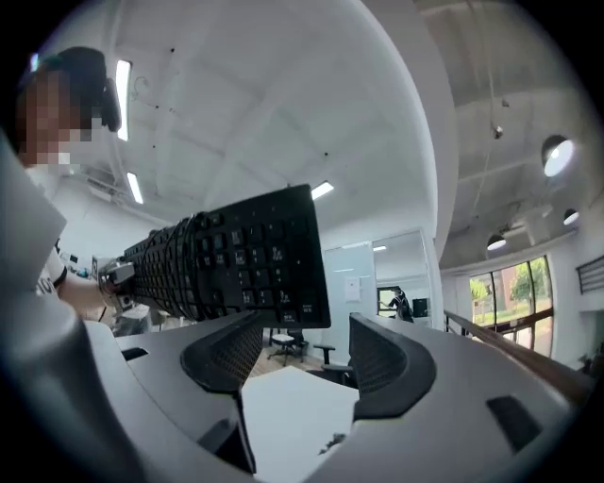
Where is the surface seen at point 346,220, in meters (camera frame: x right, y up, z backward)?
(1.069, 0.561, -3.313)

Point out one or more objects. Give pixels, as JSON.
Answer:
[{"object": "keyboard", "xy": [236, 260]}]

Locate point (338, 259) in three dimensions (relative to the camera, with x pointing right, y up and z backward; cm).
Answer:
(81.4, -36.7, -315.2)

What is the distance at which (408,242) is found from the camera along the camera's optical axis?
89.99 inches

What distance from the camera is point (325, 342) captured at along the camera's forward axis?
2.64 meters

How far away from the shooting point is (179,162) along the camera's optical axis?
266.0cm

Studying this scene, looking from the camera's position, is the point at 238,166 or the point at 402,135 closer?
the point at 402,135

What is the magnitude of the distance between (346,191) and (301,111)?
80.43 inches

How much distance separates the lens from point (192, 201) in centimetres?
409.1

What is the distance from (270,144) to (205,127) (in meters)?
1.37

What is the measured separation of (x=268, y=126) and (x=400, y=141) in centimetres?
241.8

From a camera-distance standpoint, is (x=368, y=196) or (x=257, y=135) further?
(x=368, y=196)

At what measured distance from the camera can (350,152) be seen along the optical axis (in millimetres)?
2448

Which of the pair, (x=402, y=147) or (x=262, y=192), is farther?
(x=262, y=192)

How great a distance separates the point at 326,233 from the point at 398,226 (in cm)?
174.3

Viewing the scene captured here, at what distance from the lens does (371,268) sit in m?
2.55

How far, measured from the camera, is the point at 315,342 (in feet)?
9.12

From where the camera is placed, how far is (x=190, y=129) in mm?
1957
